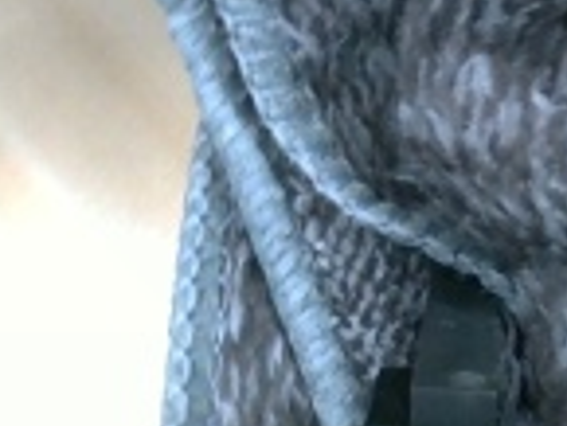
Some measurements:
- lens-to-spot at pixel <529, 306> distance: 8.1 centimeters
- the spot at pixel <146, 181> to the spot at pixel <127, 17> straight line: 3.6 centimeters
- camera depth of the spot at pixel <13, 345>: 16.9 centimeters
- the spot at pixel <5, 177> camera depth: 18.0 centimeters
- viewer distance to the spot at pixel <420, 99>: 8.4 centimeters
